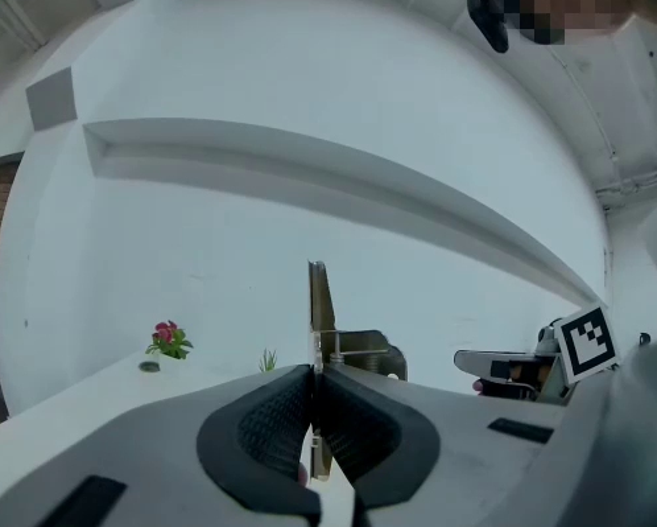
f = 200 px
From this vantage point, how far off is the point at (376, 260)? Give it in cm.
70.6 cm
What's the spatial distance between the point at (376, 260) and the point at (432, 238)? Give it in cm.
27.8 cm
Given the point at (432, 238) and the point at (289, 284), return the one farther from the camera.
the point at (432, 238)
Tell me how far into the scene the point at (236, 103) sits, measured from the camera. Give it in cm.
46.6 cm
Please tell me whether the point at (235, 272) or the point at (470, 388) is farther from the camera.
the point at (470, 388)
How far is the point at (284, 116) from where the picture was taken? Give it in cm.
49.5 cm
